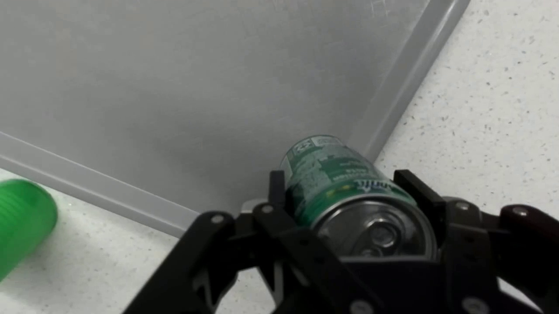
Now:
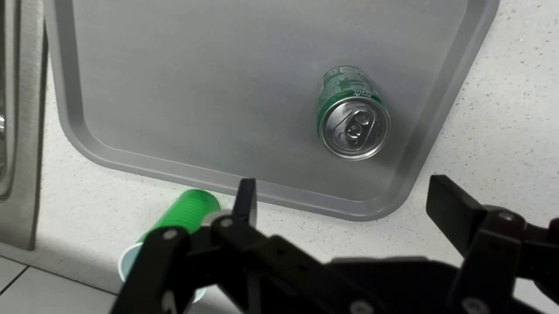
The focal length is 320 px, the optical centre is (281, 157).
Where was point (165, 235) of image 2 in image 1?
on the gripper
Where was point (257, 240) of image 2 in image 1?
on the gripper
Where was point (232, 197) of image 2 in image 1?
[76, 200]
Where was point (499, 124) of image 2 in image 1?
[452, 161]
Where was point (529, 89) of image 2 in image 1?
[491, 120]
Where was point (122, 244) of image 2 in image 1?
out of view
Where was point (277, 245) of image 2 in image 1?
on the gripper
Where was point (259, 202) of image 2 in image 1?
[121, 216]
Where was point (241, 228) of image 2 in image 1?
on the gripper
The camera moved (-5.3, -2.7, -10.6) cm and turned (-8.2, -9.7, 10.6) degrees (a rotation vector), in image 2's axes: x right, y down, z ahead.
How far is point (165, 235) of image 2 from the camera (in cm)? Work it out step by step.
In image 1: it moves with the camera, so can't triangulate
Estimated depth ~ 10.5 cm
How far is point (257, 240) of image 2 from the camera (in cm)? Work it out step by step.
In image 1: it moves with the camera, so can't triangulate
Estimated depth ~ 9.9 cm
